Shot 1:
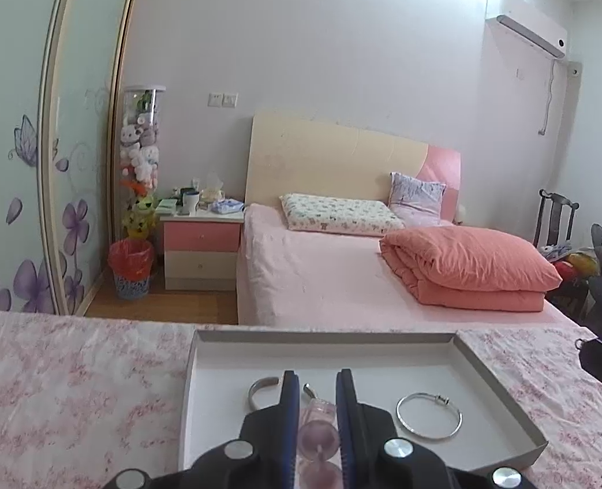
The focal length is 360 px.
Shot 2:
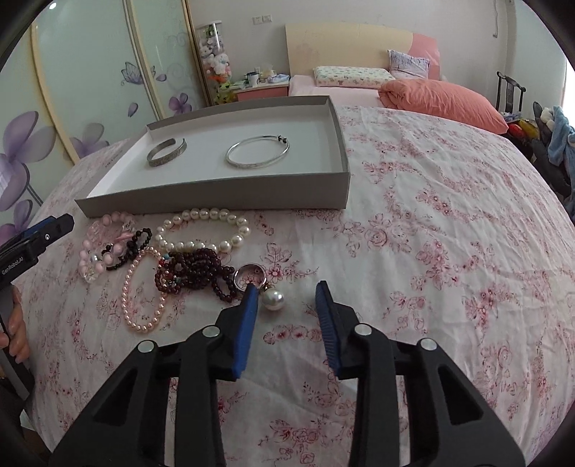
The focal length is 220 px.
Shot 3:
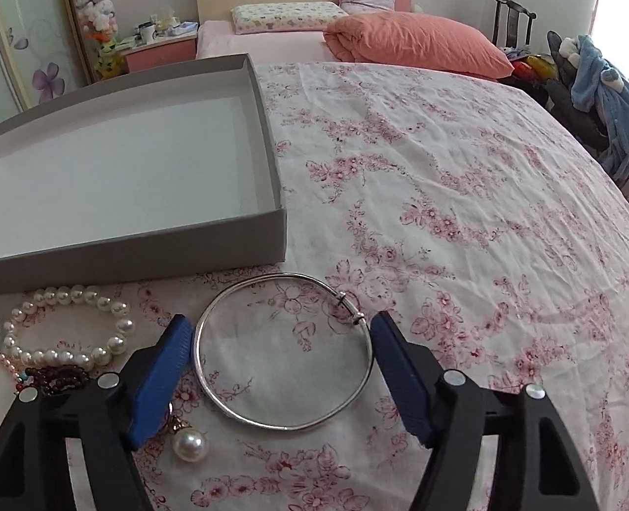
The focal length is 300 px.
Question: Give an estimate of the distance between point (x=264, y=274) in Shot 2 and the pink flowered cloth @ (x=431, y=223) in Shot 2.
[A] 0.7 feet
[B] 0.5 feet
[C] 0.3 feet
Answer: [B] 0.5 feet

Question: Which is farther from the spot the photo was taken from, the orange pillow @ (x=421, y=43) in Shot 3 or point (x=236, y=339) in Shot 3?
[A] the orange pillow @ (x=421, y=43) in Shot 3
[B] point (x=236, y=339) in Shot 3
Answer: [A] the orange pillow @ (x=421, y=43) in Shot 3

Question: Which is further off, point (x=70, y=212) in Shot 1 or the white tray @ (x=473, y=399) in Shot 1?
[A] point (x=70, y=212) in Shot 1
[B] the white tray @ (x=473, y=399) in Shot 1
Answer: [A] point (x=70, y=212) in Shot 1

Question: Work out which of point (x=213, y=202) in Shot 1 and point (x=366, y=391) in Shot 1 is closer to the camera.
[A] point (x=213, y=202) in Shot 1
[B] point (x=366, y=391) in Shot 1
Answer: [B] point (x=366, y=391) in Shot 1

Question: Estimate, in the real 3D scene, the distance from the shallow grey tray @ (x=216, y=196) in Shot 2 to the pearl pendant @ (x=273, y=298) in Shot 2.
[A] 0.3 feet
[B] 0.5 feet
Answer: [A] 0.3 feet

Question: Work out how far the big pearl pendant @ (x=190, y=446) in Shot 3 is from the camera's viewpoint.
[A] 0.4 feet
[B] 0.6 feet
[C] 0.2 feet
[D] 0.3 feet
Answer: [D] 0.3 feet

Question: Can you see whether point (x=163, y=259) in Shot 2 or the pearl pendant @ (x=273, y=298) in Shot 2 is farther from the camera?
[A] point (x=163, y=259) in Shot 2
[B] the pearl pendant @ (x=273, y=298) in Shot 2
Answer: [A] point (x=163, y=259) in Shot 2

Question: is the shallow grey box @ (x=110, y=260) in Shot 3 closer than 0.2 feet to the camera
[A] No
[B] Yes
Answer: [A] No

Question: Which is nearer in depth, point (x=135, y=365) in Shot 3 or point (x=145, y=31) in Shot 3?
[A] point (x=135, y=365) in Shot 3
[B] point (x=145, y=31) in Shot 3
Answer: [A] point (x=135, y=365) in Shot 3

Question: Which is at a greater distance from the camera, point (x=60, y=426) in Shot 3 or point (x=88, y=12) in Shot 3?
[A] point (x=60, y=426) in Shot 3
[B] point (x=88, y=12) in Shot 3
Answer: [B] point (x=88, y=12) in Shot 3

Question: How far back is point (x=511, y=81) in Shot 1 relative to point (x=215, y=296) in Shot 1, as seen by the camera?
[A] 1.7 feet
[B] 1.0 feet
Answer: [B] 1.0 feet

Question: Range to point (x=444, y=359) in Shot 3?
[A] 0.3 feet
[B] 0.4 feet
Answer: [B] 0.4 feet

